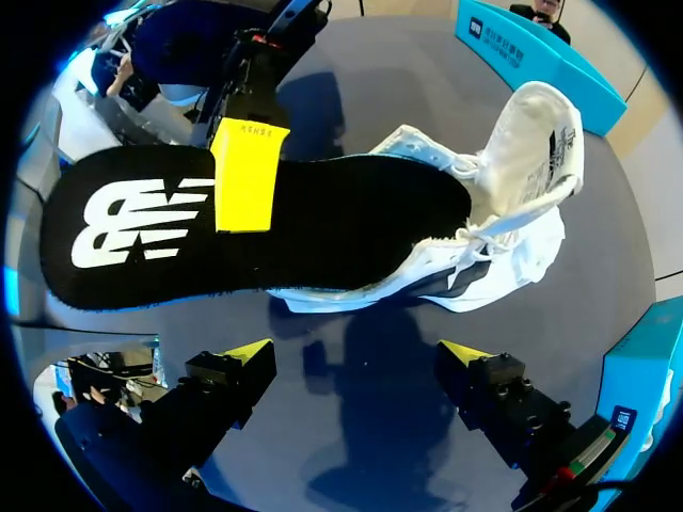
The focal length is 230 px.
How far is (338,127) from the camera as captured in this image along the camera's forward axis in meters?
0.255

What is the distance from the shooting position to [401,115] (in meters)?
0.249

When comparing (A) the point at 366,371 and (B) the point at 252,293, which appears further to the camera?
(B) the point at 252,293

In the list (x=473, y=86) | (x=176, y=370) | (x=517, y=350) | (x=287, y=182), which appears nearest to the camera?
(x=287, y=182)

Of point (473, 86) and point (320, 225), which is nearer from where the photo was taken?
point (320, 225)

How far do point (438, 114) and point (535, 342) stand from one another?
30.9cm

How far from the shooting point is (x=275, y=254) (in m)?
0.076

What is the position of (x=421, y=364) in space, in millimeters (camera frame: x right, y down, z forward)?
(60, 94, 187)

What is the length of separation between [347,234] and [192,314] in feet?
0.849

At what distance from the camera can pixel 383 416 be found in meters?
0.179

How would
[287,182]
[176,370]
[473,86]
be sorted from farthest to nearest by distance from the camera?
[473,86] > [176,370] > [287,182]

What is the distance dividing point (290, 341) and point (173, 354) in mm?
198

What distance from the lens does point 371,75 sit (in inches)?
10.98

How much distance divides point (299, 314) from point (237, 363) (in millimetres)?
141

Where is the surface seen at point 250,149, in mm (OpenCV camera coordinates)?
(-35, -37, 61)

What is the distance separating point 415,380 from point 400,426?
53 mm

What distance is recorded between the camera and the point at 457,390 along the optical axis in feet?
0.263

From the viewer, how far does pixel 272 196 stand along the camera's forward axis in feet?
0.235

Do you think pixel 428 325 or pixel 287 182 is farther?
pixel 428 325

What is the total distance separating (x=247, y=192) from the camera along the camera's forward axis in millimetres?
65

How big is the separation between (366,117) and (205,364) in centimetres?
30.7

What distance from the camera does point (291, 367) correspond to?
0.200 m

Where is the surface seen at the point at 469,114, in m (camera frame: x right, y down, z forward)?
(0.162, -0.212, 0.241)
